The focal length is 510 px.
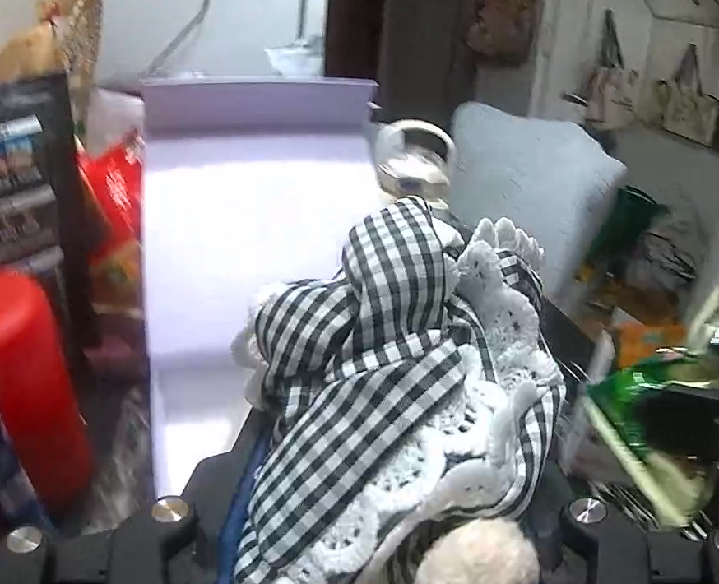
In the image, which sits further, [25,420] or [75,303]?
[75,303]

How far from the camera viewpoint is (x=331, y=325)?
90mm

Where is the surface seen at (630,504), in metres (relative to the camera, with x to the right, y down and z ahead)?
(0.219, 0.174, 0.342)

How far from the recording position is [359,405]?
81mm

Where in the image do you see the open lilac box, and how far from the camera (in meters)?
(244,237), 0.424 meters

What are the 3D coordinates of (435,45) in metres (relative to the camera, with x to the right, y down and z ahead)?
(0.506, -1.658, 3.092)

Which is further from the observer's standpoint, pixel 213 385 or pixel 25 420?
pixel 213 385

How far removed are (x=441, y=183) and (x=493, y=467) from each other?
0.54 m

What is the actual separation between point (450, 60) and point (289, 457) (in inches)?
131.21

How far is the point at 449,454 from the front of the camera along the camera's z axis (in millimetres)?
76

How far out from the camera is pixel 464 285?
0.10m

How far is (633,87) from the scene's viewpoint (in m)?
1.95

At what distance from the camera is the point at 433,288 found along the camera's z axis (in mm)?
91

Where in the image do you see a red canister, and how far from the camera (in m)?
[6,377], 0.232 m

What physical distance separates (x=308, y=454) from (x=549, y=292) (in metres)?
0.66

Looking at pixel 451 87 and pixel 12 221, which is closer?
pixel 12 221

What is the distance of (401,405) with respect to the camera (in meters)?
0.08

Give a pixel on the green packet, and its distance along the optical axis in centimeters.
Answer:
(619, 400), 12.3 centimeters

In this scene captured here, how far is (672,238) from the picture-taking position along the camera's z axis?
183.8 cm

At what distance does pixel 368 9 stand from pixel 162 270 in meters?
3.77
